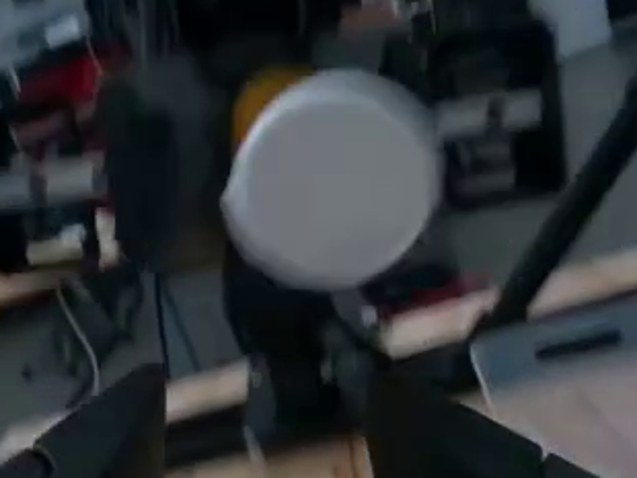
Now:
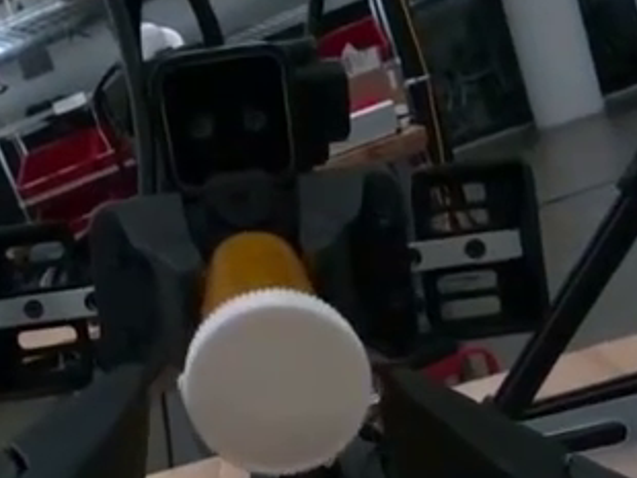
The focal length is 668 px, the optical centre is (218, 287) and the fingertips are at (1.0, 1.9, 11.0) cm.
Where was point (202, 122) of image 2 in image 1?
out of view
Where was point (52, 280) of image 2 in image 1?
[56, 155]
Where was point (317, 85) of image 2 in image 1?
out of view
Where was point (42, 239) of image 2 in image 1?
[45, 112]
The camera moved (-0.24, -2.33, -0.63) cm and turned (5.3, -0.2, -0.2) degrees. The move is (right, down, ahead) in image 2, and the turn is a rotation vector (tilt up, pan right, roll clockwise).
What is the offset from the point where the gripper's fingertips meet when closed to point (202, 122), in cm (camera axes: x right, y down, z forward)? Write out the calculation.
Same point in image 1: out of view, so can't triangulate
Estimated depth ~ 23.1 cm
Right of the camera = (x - centre x) * depth / focal length = (202 - 218) * 23.1 / 668 = -0.6 cm
Down from the camera = (y - centre y) * depth / focal length = (122 - 287) * 23.1 / 668 = -5.7 cm
Offset = (right, down, depth) - fingertips = (-0.6, -5.7, 23.1) - (1.0, 1.9, 11.0) = (-1.6, -7.6, 12.1) cm
Would the fingertips close on that exact spot? no
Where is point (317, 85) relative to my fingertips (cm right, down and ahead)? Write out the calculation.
Same point in image 1: out of view, so can't triangulate
Estimated depth ~ 22.8 cm
Right of the camera = (x - centre x) * depth / focal length = (317 - 218) * 22.8 / 668 = 3.4 cm
Down from the camera = (y - centre y) * depth / focal length = (85 - 287) * 22.8 / 668 = -6.9 cm
Offset = (right, down, depth) - fingertips = (3.4, -6.9, 22.8) - (1.0, 1.9, 11.0) = (2.4, -8.8, 11.8) cm
Would the fingertips close on that exact spot? no
